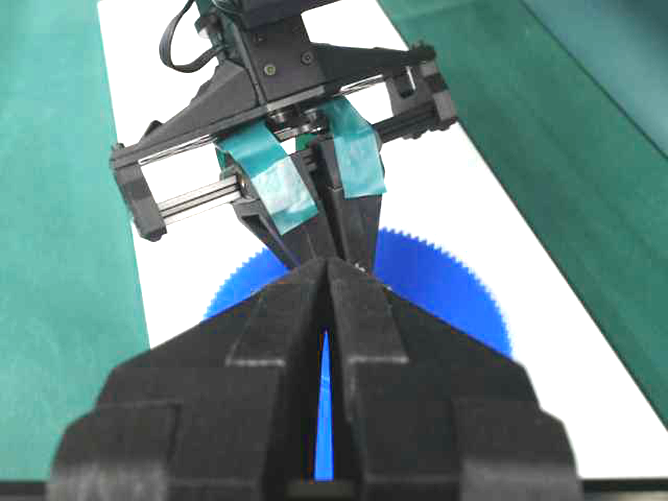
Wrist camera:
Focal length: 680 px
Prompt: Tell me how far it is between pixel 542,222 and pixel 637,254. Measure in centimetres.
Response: about 4.8 cm

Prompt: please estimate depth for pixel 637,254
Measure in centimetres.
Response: about 33.5 cm

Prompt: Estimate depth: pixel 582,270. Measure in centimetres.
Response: about 33.3 cm

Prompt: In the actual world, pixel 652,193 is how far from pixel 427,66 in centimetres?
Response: about 15.9 cm

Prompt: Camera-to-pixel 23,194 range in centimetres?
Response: about 37.9 cm

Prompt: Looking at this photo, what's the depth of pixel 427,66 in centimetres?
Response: about 28.1 cm

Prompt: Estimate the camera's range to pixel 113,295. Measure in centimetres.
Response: about 33.4 cm

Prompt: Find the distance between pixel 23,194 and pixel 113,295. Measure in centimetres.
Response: about 9.5 cm

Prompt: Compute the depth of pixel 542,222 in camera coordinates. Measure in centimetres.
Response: about 34.8 cm

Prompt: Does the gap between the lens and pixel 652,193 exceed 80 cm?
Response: no

